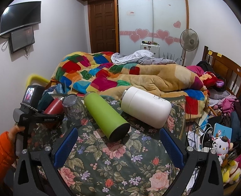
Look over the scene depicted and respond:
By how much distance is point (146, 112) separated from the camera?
23.7 cm

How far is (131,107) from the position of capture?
257 millimetres

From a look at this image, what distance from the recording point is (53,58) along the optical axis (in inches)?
51.63

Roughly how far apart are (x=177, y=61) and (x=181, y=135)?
1982mm

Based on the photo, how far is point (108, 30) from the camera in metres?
2.175

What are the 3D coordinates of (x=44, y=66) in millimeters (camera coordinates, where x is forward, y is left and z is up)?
(1150, 1218, 530)

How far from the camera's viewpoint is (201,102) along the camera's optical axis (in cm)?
44.9

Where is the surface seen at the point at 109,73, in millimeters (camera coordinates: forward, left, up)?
(712, 82, 184)

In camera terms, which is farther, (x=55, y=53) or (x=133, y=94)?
(x=55, y=53)

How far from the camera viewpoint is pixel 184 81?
0.521 m

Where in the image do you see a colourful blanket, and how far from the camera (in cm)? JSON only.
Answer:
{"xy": [121, 75], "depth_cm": 69.6}

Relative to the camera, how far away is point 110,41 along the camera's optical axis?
236.1 cm

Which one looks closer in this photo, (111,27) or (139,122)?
(139,122)

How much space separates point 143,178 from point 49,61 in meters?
1.849

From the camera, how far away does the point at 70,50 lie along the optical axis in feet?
5.826

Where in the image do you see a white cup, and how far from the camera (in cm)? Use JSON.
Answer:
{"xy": [146, 107], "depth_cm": 23.8}

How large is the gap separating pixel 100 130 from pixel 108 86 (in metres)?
0.378

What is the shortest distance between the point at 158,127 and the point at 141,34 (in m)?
2.030

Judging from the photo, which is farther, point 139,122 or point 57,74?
point 57,74
